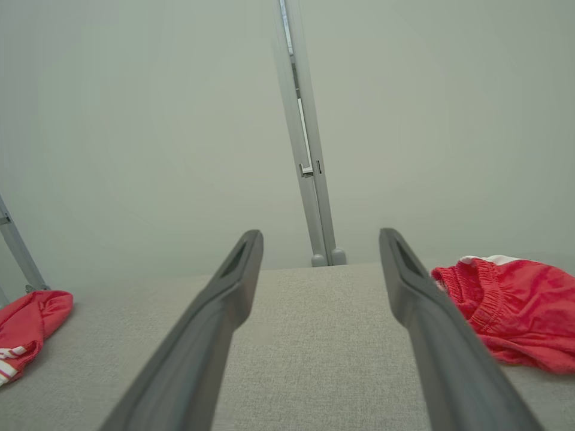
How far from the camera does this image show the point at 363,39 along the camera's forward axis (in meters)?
0.621

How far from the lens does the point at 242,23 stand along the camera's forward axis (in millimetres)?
650

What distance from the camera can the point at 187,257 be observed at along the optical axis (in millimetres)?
883

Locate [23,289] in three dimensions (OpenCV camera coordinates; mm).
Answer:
(-858, 241, 998)

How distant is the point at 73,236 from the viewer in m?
0.934

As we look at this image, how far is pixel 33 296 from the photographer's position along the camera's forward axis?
20.40 inches

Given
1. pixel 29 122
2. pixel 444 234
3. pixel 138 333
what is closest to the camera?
pixel 138 333

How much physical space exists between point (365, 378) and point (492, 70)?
672 millimetres

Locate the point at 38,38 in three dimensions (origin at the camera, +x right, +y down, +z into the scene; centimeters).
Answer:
(-61.7, -43.8, 74.4)

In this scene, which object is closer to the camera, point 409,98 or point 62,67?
point 409,98

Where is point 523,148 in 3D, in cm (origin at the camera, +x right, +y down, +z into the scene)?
(54.0, -15.4, 62.5)

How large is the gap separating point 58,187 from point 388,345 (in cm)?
98.1

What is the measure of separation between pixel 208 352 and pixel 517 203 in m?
0.833

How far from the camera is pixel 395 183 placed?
71.0 cm

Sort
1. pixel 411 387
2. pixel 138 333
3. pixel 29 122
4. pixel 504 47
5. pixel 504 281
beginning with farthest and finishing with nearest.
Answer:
pixel 29 122 > pixel 504 47 > pixel 138 333 > pixel 504 281 > pixel 411 387

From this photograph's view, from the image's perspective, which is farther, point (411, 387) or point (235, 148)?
point (235, 148)

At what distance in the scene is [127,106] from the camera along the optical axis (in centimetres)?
76.3

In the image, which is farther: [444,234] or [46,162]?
[46,162]

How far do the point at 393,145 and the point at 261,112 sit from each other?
324 millimetres

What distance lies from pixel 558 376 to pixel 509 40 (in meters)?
0.650

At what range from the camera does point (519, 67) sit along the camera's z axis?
576 mm

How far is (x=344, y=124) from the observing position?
68.9cm

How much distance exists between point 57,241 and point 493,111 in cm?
125.3
